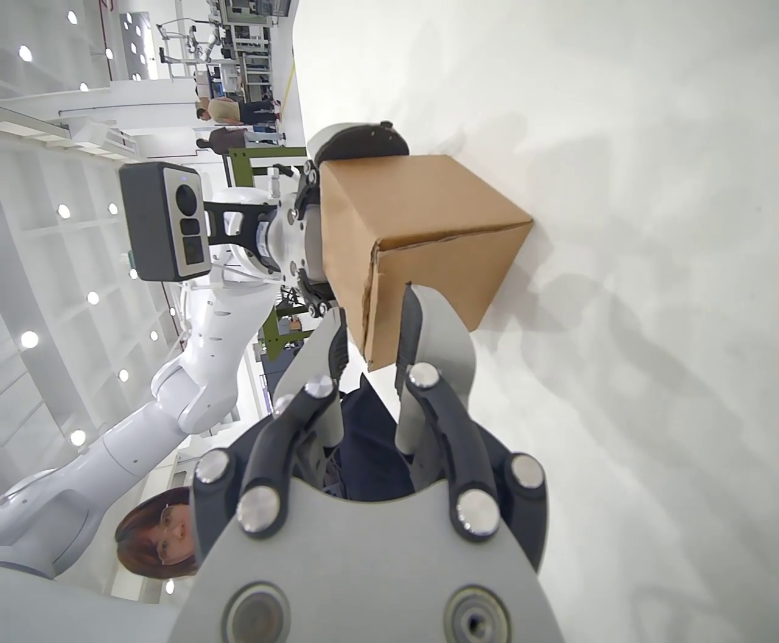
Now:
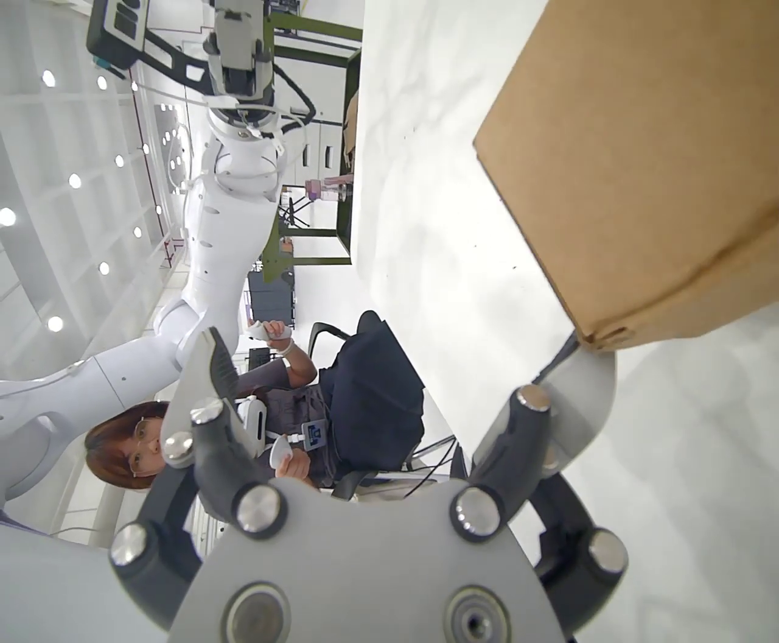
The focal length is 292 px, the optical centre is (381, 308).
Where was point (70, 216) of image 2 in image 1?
[90, 330]
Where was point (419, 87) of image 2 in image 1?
hidden
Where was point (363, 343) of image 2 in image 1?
[355, 400]
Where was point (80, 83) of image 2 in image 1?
[93, 211]
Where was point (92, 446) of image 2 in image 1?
[122, 537]
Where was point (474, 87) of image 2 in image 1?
hidden
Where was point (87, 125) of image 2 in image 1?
[102, 247]
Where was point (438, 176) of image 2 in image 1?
hidden
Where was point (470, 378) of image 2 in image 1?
hidden
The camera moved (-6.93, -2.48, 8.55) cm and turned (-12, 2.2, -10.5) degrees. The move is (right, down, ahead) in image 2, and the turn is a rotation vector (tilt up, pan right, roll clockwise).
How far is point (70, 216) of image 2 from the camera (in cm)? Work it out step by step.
Match in image 1: (90, 330)
Lens distortion: too large to triangulate
Depth ≈ 395.7 cm
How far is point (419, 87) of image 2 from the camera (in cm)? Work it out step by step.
Match in image 1: hidden, so can't triangulate
Depth ≈ 28.2 cm
